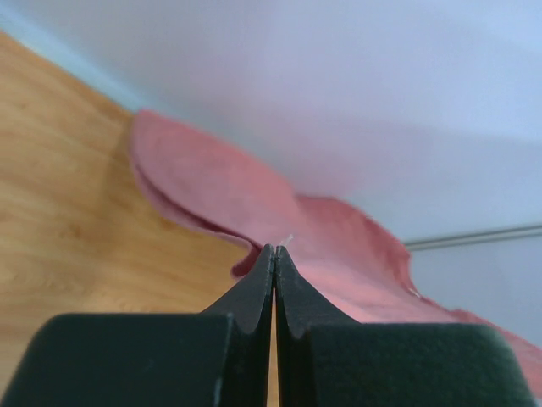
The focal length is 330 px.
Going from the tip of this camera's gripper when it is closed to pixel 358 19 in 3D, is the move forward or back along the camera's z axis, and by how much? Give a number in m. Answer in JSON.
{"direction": "forward", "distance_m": 0.286}

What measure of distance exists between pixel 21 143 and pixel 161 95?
233 millimetres

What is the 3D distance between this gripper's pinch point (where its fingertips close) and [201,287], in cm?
54.9

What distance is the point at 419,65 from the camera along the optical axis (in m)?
0.48

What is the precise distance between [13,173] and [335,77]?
0.50 meters

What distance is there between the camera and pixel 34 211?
472 mm

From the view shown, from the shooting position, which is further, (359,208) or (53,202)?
(359,208)

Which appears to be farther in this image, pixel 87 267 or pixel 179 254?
pixel 179 254

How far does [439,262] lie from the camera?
3.221 feet

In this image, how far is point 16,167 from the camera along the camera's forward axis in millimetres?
466

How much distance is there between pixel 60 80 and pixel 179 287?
40.6 cm

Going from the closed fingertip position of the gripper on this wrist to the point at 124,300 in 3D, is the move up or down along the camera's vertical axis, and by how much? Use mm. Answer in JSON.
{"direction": "down", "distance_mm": 135}

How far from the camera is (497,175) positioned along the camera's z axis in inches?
27.32

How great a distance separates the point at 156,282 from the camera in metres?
0.59

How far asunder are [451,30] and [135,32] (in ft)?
1.47

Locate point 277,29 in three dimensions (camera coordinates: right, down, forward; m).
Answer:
(0.001, -0.248, 0.462)

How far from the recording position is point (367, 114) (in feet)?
1.93

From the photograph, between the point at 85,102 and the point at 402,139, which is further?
the point at 402,139

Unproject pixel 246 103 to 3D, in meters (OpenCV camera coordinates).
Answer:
(-0.056, -0.186, 0.598)

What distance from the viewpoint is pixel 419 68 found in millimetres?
488

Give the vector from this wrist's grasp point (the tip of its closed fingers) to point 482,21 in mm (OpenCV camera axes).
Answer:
(262, -254, 265)

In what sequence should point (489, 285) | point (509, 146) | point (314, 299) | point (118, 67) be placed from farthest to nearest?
point (489, 285) > point (509, 146) > point (118, 67) > point (314, 299)

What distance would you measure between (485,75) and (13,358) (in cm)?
75.9

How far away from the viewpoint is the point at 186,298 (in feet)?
2.06

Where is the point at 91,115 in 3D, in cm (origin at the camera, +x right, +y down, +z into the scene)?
(-31.8, -15.5, 56.4)

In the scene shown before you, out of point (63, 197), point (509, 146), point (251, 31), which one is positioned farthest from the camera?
point (509, 146)

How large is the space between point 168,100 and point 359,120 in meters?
0.35
